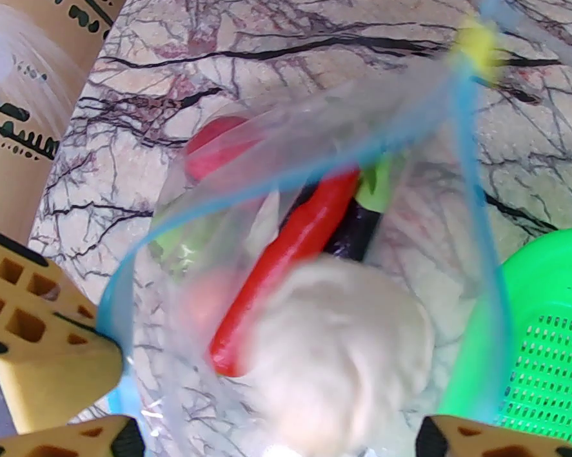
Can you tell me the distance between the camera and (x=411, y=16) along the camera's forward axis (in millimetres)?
344

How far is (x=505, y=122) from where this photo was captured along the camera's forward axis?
0.985ft

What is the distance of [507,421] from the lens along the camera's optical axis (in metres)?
0.26

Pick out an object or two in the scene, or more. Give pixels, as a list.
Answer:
- red tomato [216, 145]

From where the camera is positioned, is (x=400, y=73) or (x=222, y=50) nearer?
(x=400, y=73)

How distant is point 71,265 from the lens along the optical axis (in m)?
0.46

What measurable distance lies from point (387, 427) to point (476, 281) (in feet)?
0.42

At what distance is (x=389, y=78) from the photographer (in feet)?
1.13

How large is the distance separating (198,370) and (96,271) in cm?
16.6

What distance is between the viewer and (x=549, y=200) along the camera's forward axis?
279mm

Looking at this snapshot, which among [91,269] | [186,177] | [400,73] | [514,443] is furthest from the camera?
[91,269]

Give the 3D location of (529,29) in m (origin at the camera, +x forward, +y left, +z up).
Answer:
(0.298, -0.212, 0.167)

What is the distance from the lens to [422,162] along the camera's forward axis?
32.4 cm

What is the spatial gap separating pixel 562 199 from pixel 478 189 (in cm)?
6.9

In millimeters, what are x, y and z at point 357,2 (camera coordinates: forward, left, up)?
(367, -69, 213)

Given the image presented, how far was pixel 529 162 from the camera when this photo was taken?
289 millimetres

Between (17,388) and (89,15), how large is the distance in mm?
614

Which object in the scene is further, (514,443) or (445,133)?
(445,133)
